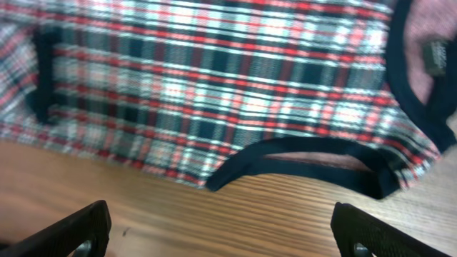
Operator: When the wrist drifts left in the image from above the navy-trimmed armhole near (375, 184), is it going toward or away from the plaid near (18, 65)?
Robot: Toward.
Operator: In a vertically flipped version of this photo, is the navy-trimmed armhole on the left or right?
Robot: Right.
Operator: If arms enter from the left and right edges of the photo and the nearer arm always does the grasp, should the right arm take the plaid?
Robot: No.
